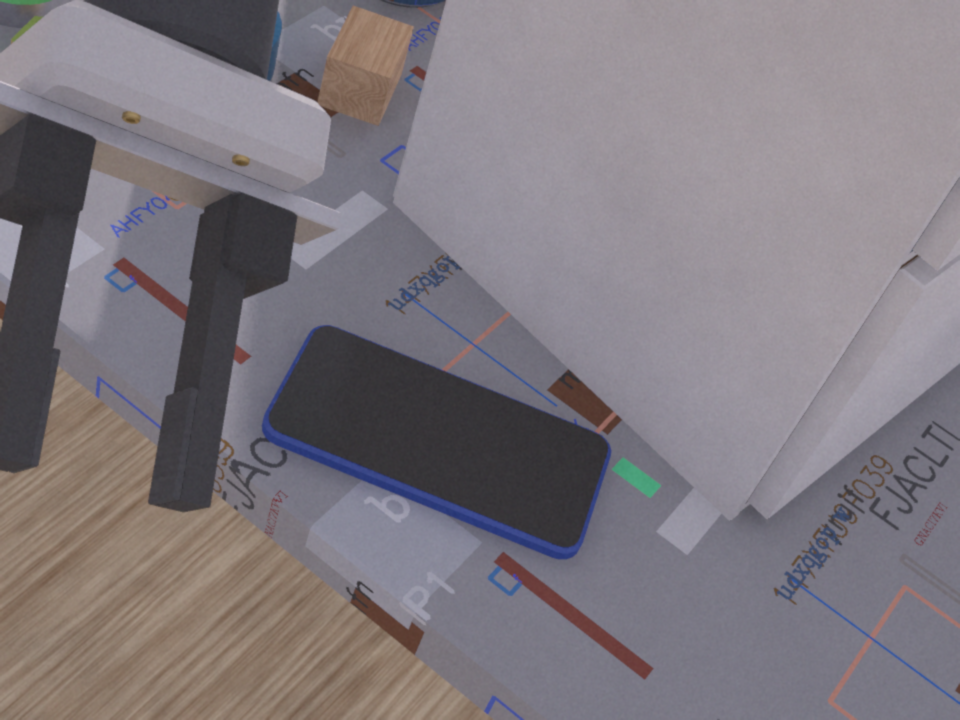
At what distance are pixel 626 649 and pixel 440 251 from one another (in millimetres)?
226

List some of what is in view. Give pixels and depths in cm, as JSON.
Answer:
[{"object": "block", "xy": [364, 65], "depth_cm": 76.9}]

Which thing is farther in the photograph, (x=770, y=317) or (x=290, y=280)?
(x=290, y=280)

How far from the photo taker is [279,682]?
4.290ft

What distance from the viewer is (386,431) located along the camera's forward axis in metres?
0.653

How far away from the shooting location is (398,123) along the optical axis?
79.7 centimetres

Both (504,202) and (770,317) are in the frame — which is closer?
(770,317)

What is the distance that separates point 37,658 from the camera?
4.162ft

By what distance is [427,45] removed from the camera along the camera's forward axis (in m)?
0.845

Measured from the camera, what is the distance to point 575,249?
0.674 metres

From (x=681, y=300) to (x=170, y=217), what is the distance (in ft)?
0.812

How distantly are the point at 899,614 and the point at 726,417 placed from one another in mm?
119

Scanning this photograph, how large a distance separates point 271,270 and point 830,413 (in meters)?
0.280

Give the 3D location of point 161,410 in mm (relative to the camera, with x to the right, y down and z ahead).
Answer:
(-136, 22, 645)

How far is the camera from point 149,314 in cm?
67.4

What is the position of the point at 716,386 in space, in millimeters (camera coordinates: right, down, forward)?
(101, 11, 647)

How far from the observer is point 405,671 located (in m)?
1.344

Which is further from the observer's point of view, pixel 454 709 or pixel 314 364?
pixel 454 709
